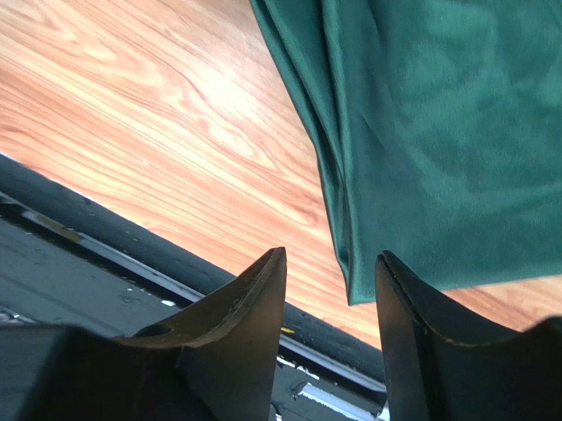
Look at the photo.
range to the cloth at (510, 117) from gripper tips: 11.5cm
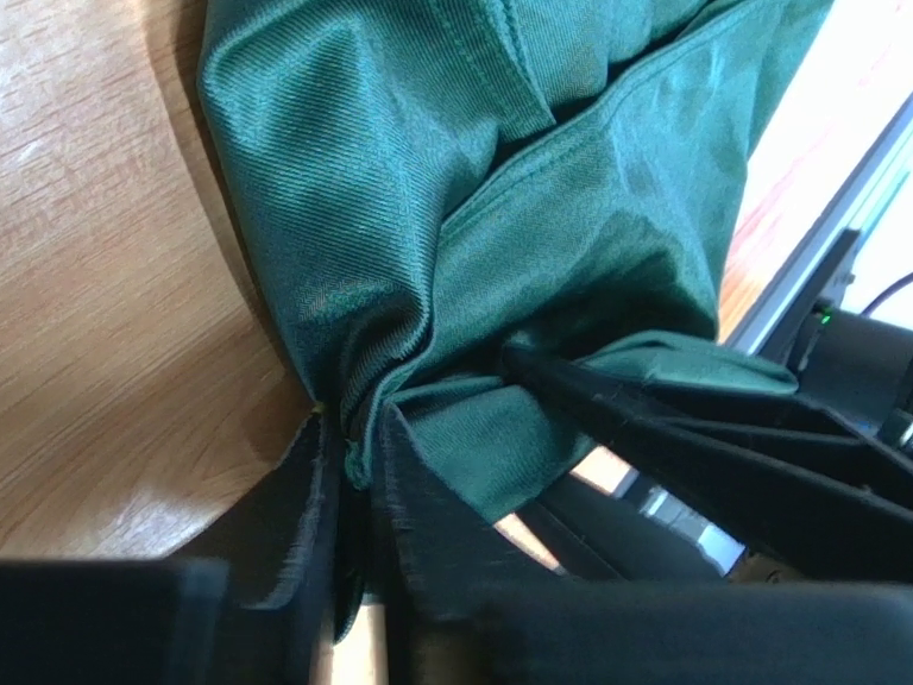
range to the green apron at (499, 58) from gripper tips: 7.4cm
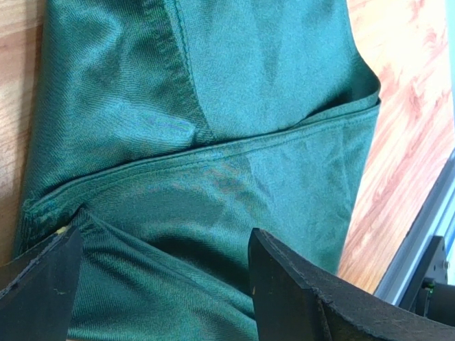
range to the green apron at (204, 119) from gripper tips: 7.6cm
